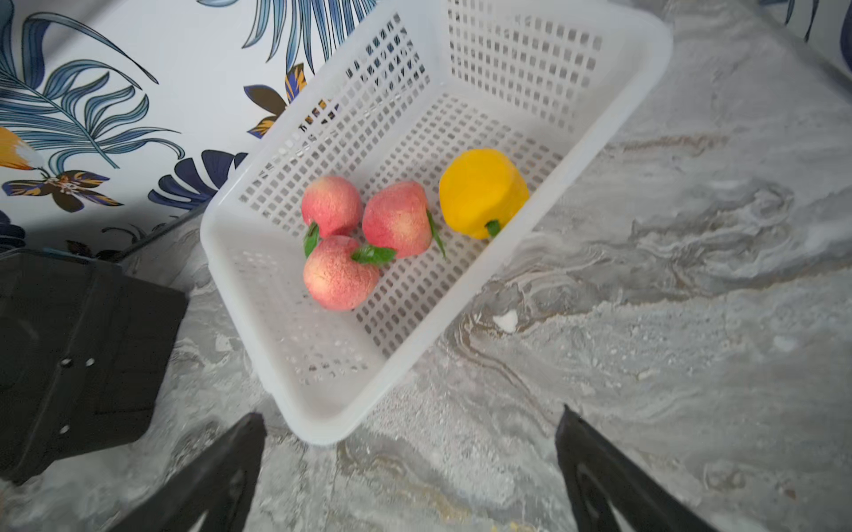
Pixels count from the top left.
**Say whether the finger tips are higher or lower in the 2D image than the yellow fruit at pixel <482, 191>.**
The finger tips are lower in the 2D image.

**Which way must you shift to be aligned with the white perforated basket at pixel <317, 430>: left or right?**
Left, I think.

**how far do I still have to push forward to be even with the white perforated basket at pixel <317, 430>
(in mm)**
Roughly 60mm ahead of the tips.

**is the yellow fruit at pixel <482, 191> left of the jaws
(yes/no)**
No

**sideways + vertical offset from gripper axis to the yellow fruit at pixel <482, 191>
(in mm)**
It's 53mm right and 28mm up.

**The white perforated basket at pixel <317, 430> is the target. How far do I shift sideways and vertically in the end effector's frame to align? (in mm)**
You'd move 61mm left and 85mm down.

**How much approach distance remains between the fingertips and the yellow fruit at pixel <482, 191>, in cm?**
17.5cm along the approach axis.

